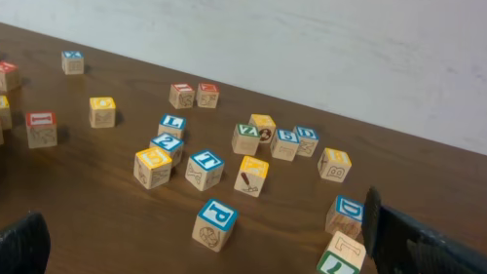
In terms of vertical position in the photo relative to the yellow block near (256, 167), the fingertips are further down.
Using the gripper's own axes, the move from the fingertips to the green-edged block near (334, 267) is 119 mm right, 166 mm down and 134 mm forward.
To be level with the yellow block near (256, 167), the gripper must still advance 237 mm.
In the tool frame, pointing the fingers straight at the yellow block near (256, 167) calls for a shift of 60 mm right and 124 mm down.
